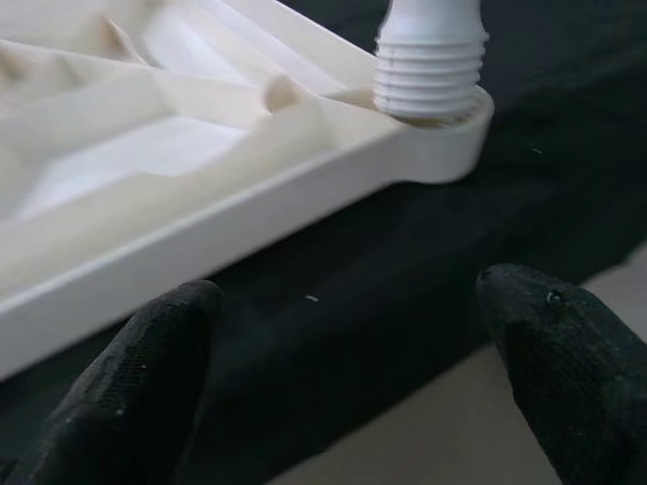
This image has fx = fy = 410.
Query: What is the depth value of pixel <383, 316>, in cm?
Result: 18.1 cm.
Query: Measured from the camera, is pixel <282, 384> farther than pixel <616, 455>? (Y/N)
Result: Y.
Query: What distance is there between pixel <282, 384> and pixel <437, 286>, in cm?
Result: 8.0 cm.
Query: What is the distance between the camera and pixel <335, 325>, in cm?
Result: 17.3 cm.
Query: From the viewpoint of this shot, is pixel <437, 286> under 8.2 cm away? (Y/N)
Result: N.
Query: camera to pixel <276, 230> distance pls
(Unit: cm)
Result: 19.5 cm.
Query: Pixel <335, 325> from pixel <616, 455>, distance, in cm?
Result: 12.0 cm.
